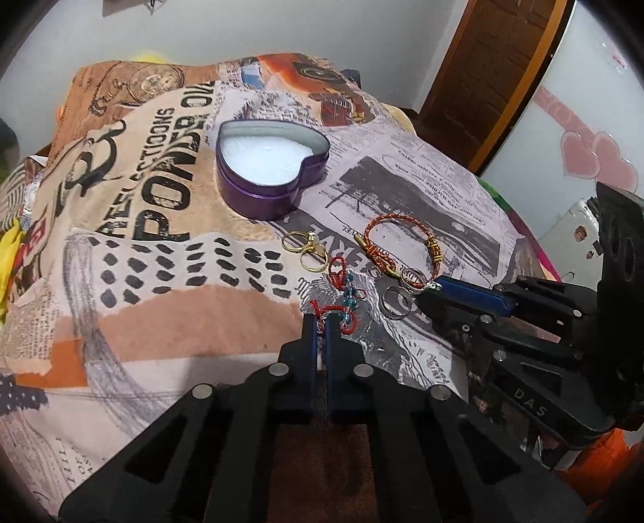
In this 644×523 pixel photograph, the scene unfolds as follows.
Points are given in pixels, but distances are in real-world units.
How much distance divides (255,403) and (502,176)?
134.0cm

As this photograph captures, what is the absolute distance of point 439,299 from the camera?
0.452 feet

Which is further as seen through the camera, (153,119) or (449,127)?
(449,127)

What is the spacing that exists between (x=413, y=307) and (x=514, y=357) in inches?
3.15

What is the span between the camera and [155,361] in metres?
0.078

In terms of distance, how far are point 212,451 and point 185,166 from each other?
202 mm

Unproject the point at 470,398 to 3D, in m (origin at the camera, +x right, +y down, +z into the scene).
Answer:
(0.091, 0.086, 0.114)

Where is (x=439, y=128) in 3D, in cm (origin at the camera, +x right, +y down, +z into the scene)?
(99.3, -111.0, 173.0)

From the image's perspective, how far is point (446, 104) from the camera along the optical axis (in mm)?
1563

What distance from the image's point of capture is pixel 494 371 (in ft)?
0.270

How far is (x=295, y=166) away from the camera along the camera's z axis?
7.32 inches

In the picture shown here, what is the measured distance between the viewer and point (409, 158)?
27.0 centimetres

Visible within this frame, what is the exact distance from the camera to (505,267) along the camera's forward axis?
18.8 cm

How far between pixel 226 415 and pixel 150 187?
0.165 metres

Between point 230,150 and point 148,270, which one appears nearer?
point 148,270

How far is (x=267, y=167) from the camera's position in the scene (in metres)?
0.181

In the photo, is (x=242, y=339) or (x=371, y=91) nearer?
(x=242, y=339)
